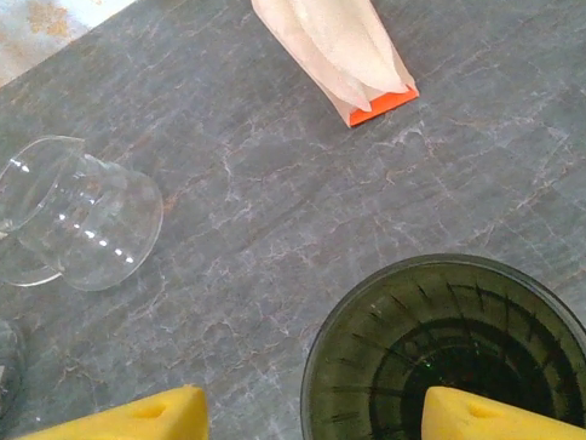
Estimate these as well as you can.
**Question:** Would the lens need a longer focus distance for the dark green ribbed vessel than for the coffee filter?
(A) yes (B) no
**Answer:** B

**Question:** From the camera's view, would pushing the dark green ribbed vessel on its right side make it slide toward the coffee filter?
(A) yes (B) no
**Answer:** A

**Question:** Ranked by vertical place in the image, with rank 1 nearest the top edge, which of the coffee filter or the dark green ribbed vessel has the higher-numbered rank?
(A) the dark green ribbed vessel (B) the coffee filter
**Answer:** A

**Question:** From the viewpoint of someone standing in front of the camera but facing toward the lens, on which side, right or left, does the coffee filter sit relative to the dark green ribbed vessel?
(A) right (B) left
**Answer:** A

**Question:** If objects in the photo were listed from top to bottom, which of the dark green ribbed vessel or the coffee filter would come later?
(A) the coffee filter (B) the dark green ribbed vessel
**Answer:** B

